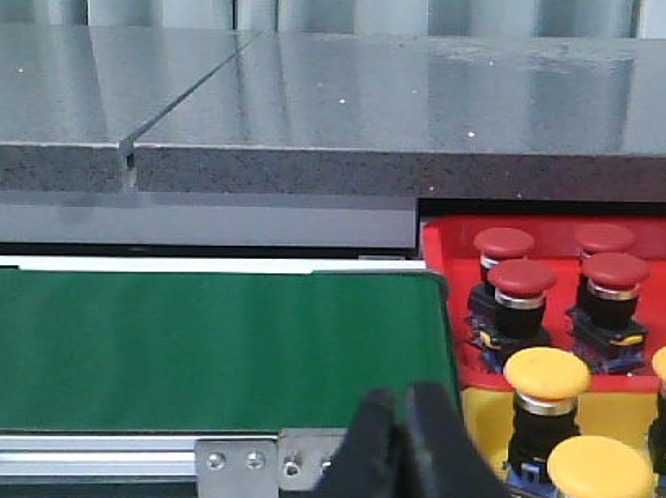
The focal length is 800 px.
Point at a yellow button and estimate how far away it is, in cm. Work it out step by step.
Position in the image: (595, 469)
Opposite edges: (549, 456), (649, 489)
Span in pixels = sqrt((649 - 549)^2 + (489 - 456)^2) = 105 px
Actual span: about 3.7 cm
Distance = focal length * actual span / span in pixels = 800 * 3.7 / 105 = 28.2 cm
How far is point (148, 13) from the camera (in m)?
1.220
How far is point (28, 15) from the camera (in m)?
1.219
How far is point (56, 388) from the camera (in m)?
0.351
